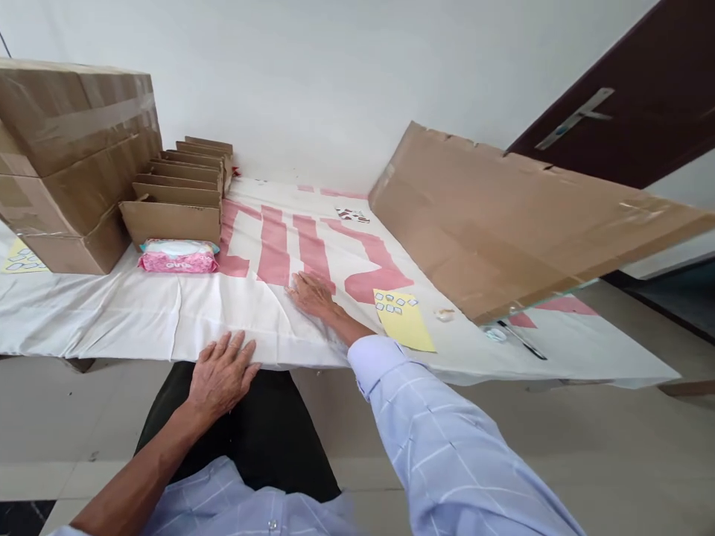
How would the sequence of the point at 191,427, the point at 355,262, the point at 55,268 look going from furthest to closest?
the point at 355,262
the point at 55,268
the point at 191,427

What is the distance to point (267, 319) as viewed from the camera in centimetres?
48.0

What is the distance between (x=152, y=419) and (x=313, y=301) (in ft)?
1.428

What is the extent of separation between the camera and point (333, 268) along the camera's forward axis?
71.9 centimetres

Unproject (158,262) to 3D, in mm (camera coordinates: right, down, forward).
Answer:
(-433, -18, 419)

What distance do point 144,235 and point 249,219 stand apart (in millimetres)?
379

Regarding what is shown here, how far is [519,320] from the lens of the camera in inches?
33.58

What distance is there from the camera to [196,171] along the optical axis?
0.570 meters

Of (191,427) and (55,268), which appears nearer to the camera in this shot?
(191,427)

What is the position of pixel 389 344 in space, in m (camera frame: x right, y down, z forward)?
(0.048, 0.164, 0.419)

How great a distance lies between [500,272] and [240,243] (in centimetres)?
67.4

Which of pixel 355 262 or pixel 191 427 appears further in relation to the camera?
pixel 355 262

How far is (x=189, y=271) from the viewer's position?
0.473 metres

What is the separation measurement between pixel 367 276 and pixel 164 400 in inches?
24.85

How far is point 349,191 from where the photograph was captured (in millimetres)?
1307

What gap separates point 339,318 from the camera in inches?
18.63

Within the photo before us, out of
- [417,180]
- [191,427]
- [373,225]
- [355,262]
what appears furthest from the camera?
[373,225]

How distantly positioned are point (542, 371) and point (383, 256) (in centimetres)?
51.1

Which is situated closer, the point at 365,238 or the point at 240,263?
the point at 240,263

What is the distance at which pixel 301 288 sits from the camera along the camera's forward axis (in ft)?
1.725

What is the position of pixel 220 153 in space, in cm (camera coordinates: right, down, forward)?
(-47.2, -55.0, 73.7)

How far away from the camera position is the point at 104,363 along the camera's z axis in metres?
0.586

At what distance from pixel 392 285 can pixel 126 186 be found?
781 mm
